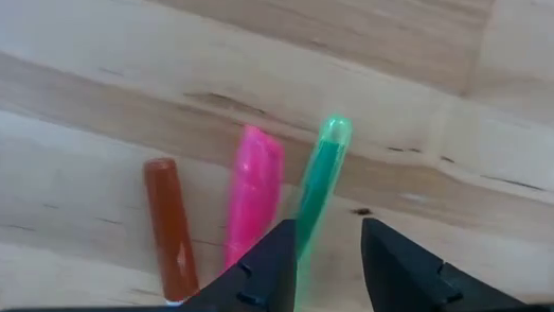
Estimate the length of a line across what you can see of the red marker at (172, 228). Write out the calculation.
Real size ≈ 1.2 cm
Endpoints: (152, 232), (188, 226)
Size in pixels = √((188 - 152)² + (232 - 226)²) = 36 px
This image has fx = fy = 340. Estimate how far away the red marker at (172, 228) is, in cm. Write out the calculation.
Distance = focal length · real size / size in pixels = 340 · 1.2 / 36 = 11.3 cm
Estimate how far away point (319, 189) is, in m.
0.116
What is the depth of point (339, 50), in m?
0.108
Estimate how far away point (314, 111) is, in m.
0.111
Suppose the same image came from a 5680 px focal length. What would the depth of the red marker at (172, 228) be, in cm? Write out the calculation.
Distance = focal length · real size / size in pixels = 5680 · 1.2 / 36 = 189.3 cm
